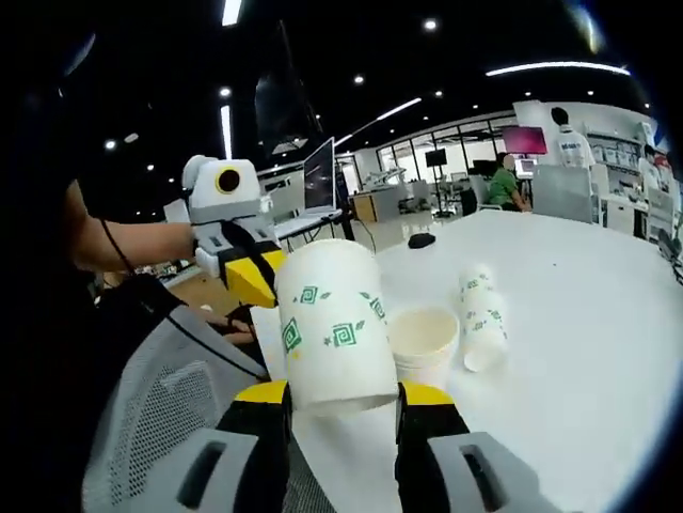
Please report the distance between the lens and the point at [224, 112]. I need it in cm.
214.6 centimetres, roughly.
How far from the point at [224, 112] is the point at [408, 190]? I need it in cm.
Somewhere around 427.4 centimetres.
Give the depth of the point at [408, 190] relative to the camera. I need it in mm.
Looks like 4997 millimetres.
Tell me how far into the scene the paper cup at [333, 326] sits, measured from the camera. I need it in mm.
110 millimetres from the camera.
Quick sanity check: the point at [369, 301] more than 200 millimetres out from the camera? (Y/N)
N
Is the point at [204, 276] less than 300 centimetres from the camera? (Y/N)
Y
